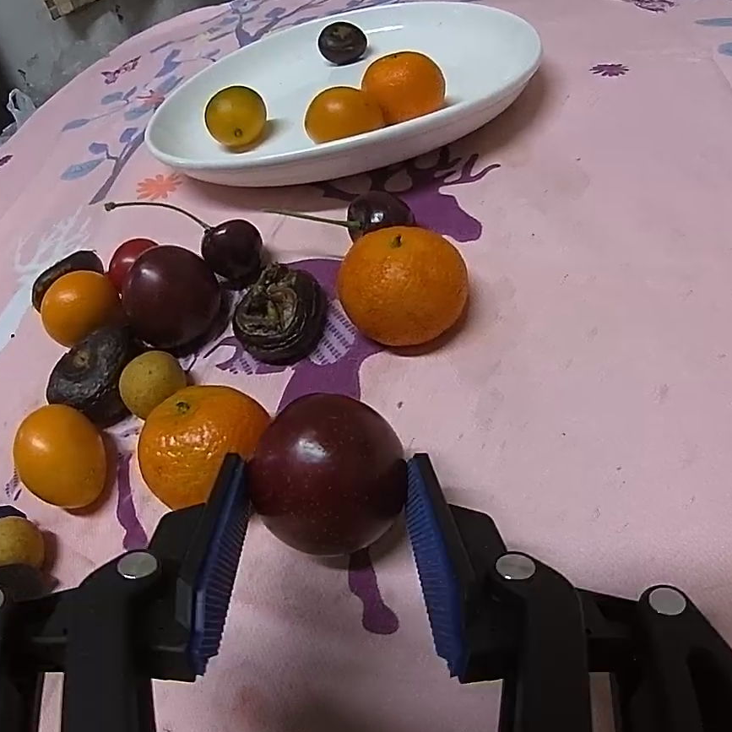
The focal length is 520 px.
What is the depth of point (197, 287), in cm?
19.9
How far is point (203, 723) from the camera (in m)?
0.109
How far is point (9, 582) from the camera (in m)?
0.133
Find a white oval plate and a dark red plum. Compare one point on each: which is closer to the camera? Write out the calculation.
White oval plate: at (503, 88), depth ~ 21.3 cm
Dark red plum: at (326, 476), depth ~ 10.7 cm
Depths: 10.7 < 21.3
Answer: dark red plum
